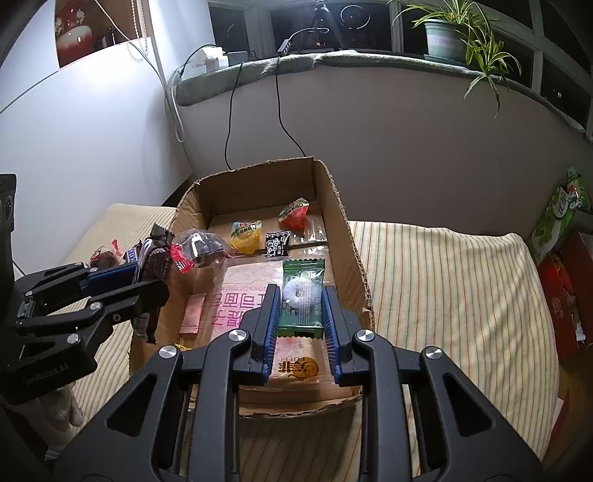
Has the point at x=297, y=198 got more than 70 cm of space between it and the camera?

No

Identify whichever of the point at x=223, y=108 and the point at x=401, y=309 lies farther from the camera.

The point at x=223, y=108 is more distant.

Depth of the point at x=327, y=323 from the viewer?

The depth is 9 cm.

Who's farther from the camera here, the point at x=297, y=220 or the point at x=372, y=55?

The point at x=372, y=55 is further away.

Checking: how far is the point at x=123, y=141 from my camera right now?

It's 43 cm away.

